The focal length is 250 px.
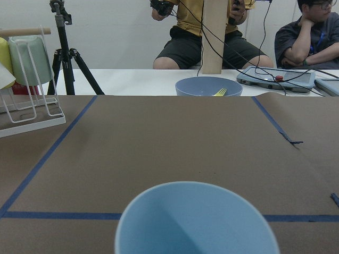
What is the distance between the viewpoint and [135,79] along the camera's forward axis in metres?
1.12

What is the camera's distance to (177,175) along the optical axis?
350 mm

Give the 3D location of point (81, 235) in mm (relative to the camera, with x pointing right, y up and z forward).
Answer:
(-93, -115, 260)

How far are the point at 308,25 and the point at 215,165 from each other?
1634 mm

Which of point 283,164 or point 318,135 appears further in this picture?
point 318,135

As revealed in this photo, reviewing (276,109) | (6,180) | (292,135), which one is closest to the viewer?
(6,180)

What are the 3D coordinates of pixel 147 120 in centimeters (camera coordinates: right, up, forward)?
(-4.6, 1.4, 50.8)

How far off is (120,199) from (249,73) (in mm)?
957

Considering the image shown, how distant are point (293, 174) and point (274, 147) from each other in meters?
0.07

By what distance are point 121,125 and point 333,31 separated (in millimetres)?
1710

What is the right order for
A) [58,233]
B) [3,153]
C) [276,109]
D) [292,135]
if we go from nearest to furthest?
[58,233], [3,153], [292,135], [276,109]

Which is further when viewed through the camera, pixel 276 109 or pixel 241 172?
pixel 276 109

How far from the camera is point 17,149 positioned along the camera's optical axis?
1.344 feet

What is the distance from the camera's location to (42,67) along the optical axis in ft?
1.58

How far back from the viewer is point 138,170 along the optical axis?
0.36 metres

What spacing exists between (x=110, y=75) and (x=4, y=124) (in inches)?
28.74

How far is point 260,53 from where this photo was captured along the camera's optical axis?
135.8cm

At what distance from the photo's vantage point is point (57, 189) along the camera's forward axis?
1.061ft

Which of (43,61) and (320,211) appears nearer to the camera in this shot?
(320,211)

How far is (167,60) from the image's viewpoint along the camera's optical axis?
51.48 inches

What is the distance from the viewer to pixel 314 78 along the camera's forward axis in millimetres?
1022

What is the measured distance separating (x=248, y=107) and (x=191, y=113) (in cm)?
13.8

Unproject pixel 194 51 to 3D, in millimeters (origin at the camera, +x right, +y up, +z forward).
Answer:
(146, 441, 1451)
